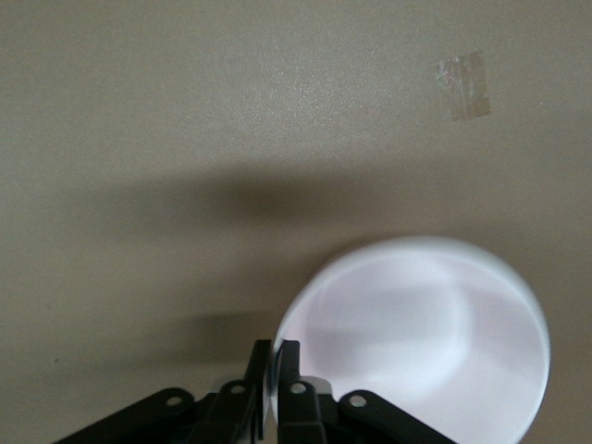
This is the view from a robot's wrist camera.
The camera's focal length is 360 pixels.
> Guess how far point (360, 349) is from the lens.
0.189 metres
> Distance of point (23, 379) from the lens?
0.192 metres
> If I'm looking through this camera, how far away is the pale bowl located at (420, 343)?
0.187 metres
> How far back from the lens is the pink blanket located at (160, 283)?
Can't see any pink blanket
